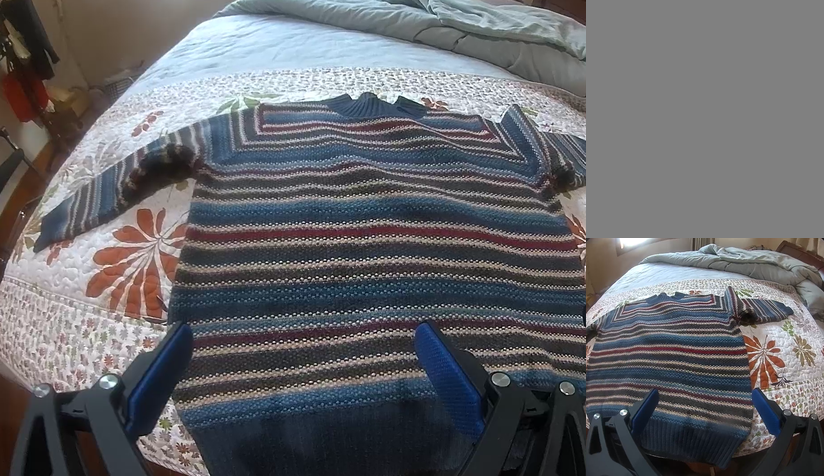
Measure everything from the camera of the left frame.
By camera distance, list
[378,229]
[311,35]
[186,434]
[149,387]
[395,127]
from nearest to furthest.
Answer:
[149,387]
[186,434]
[378,229]
[395,127]
[311,35]

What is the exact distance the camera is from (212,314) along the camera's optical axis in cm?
26.0

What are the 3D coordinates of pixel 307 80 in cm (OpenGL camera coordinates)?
(2.9, 36.0, -55.5)

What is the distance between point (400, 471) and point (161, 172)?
45.0 centimetres

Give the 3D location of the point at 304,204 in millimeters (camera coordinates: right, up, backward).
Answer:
(13, 39, -315)

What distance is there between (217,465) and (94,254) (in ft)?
1.009

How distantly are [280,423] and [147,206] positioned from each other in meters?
0.321

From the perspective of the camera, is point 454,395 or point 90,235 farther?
point 90,235

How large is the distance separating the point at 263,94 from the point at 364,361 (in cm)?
52.6

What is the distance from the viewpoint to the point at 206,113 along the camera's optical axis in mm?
486

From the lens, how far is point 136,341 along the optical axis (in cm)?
25.1

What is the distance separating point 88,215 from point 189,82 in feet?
1.518

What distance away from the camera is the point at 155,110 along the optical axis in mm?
537

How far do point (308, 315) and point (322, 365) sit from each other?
0.050m

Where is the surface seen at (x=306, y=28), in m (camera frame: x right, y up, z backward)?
(0.042, 0.805, -0.836)

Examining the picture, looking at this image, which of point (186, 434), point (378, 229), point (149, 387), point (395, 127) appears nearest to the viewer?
point (149, 387)

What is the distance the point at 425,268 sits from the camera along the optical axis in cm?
25.9

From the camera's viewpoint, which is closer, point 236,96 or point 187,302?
point 187,302

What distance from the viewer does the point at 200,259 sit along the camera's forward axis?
0.289 metres

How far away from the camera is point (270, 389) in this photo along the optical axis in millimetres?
223

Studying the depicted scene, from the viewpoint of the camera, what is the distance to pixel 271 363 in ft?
0.771

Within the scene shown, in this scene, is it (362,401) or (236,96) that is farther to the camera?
(236,96)

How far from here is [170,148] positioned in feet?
1.097
